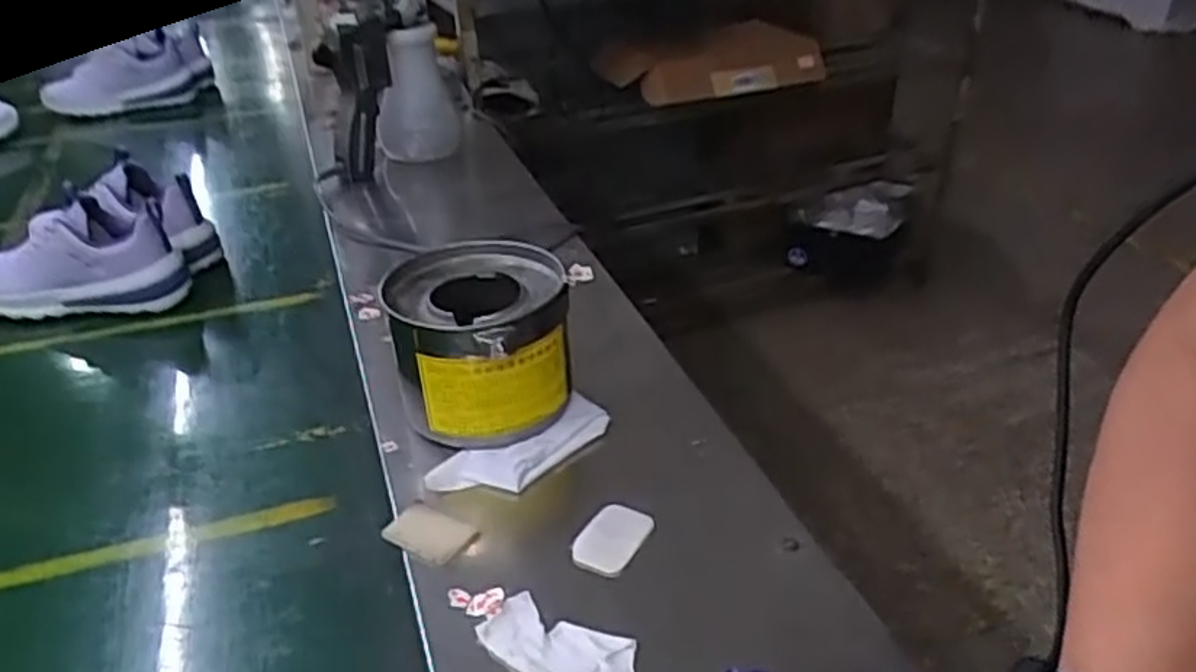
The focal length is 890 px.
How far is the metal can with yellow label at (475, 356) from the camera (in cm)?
71.0
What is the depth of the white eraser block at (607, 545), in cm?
61.1
